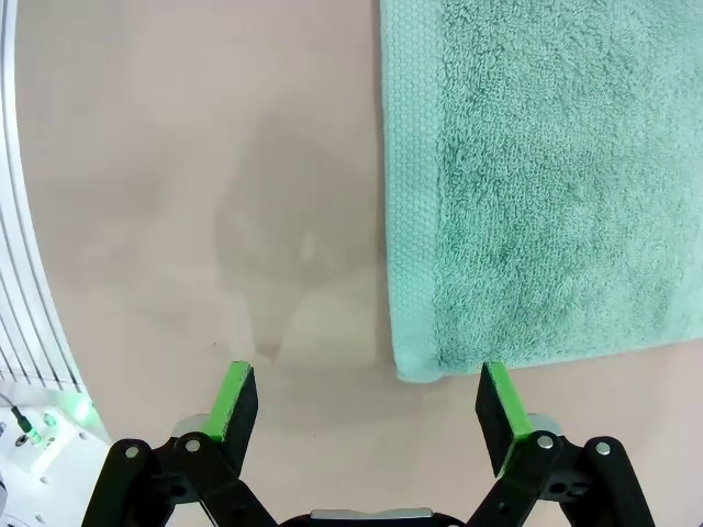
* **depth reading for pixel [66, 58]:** 108 mm
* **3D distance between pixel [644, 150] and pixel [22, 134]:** 255 mm
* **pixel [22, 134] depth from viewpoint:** 119 mm
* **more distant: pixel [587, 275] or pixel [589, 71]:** pixel [587, 275]
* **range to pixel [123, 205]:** 133 mm
